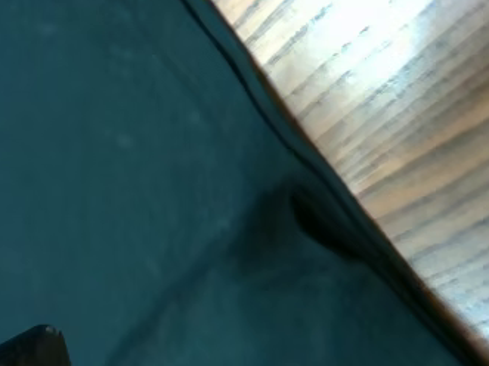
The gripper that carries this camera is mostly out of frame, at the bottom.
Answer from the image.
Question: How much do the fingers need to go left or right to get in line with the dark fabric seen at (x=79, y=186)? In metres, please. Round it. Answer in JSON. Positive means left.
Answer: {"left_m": 0.09}

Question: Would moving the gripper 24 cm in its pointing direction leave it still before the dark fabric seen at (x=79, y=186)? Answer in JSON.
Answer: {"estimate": false}

